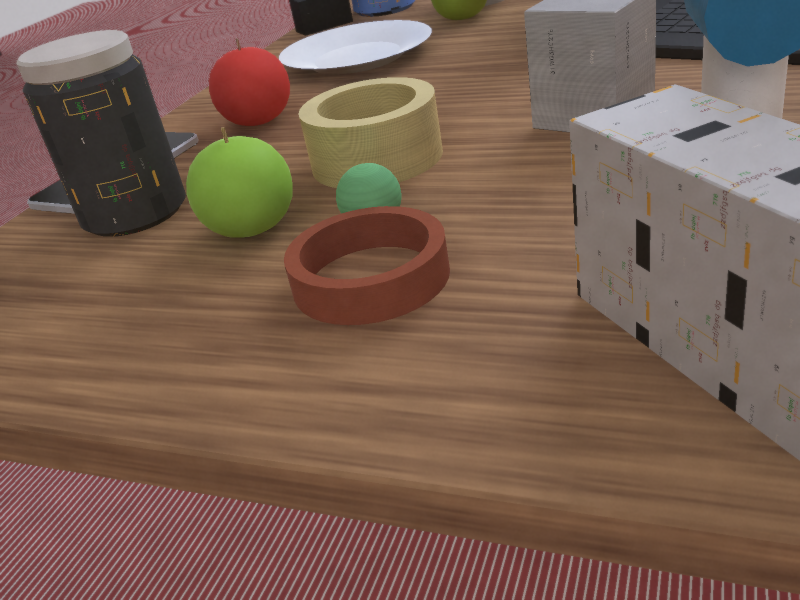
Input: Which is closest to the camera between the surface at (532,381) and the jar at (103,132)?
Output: the surface at (532,381)
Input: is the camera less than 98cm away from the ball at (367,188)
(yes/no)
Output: yes
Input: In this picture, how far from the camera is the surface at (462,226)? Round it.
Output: about 51cm
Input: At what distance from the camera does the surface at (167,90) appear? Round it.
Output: about 366cm
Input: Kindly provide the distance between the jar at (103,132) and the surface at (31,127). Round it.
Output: about 336cm
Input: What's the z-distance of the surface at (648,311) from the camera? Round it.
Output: about 36cm
